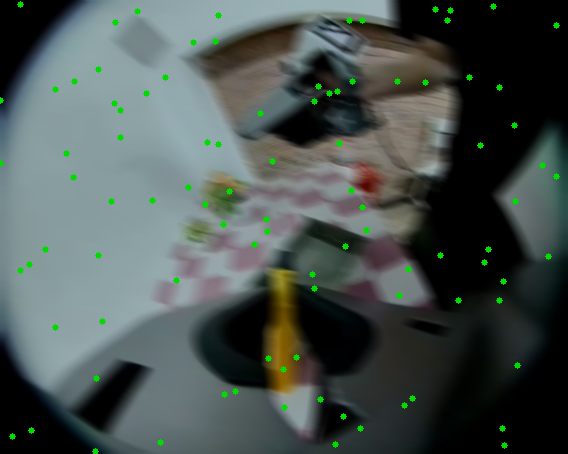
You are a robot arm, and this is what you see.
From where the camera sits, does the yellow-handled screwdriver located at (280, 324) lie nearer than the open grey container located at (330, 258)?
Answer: Yes.
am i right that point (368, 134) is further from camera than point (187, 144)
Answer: Yes.
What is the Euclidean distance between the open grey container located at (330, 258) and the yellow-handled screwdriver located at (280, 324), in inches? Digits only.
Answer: 6.1
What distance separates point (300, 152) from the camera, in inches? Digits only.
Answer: 29.2
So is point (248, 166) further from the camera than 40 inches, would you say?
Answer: No.
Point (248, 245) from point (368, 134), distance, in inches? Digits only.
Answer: 37.4
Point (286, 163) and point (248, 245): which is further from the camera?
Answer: point (286, 163)
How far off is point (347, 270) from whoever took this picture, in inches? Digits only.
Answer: 7.8
